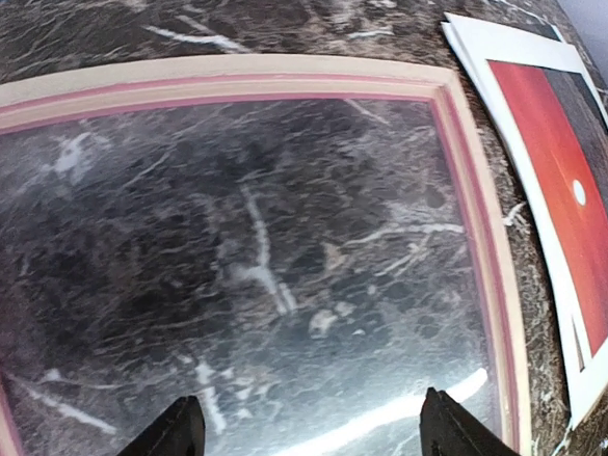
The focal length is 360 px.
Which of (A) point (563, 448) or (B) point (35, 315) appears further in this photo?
(A) point (563, 448)

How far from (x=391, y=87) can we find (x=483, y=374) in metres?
0.204

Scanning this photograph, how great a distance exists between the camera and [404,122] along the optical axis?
0.229 meters

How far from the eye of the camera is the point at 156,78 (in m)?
0.178

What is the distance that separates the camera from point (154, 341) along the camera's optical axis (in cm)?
15.6

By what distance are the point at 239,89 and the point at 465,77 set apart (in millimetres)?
196

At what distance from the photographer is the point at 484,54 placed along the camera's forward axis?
10.77 inches

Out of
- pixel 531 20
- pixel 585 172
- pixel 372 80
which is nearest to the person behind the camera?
pixel 372 80

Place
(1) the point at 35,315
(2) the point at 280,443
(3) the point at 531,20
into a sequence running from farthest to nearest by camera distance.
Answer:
1. (3) the point at 531,20
2. (2) the point at 280,443
3. (1) the point at 35,315

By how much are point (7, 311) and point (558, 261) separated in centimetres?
38.7

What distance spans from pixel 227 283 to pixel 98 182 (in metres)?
0.085

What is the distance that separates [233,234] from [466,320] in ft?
0.522

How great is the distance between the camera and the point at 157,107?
0.177m

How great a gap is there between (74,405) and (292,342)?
4.67 inches

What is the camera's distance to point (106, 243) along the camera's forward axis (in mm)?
157

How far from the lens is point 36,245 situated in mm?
144

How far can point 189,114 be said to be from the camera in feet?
0.599

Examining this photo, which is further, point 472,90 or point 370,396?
point 472,90

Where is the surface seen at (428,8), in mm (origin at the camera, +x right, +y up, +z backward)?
(114, 200, -270)

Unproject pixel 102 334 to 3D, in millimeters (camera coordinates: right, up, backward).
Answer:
(-97, -52, -148)

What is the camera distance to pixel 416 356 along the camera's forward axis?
198 millimetres

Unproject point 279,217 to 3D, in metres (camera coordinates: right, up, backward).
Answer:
(-0.013, 0.005, -0.188)

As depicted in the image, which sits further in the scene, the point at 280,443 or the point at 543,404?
the point at 543,404
